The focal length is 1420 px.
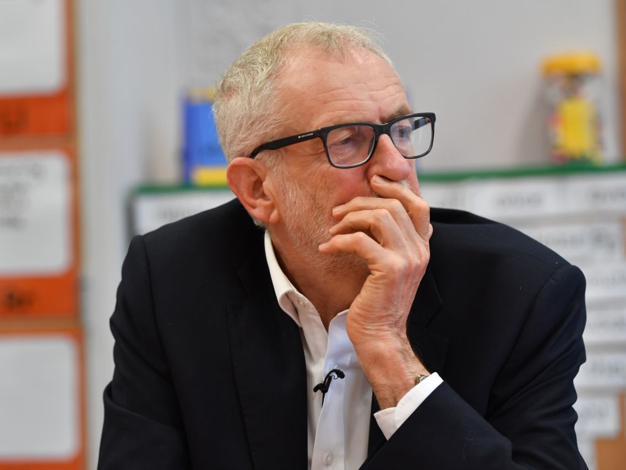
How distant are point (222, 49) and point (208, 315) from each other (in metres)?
3.50

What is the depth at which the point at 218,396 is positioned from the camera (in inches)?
110

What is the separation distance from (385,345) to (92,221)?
10.1 ft

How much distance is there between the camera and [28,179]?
18.0 feet

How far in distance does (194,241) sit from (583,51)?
306cm

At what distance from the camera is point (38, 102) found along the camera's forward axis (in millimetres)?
5486

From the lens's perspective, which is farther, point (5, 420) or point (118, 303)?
point (5, 420)

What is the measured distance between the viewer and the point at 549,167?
502 cm

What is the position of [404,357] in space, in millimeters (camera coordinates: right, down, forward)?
(165, 220, 2554)

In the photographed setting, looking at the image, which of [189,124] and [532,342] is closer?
[532,342]

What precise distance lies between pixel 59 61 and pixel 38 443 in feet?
4.82

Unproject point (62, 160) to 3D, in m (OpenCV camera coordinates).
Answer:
(-0.97, -0.29, 5.51)

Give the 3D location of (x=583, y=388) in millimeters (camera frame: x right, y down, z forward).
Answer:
(949, 537, 5005)

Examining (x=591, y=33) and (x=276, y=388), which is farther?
(x=591, y=33)

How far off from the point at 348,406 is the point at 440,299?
0.28 meters

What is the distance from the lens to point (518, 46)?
584cm

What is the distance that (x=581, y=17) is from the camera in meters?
5.74

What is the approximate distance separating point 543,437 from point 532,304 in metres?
0.29

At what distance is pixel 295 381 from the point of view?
273 cm

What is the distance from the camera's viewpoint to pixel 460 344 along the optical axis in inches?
108

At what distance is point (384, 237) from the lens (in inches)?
101
